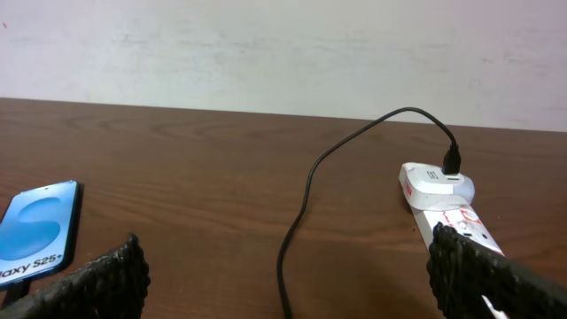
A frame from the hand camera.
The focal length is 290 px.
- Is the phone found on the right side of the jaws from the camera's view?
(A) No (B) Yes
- A
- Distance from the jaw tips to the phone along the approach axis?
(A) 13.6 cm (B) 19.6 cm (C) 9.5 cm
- B
